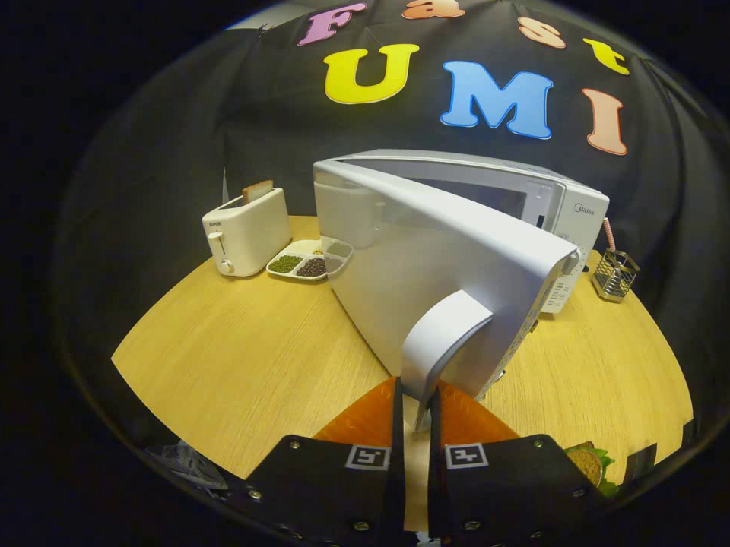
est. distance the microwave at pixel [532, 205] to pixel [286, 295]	0.43 m
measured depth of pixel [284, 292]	0.46 m
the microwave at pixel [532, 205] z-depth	0.26 m
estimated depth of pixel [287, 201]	0.87 m
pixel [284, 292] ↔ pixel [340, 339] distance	0.18 m
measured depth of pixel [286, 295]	0.45 m
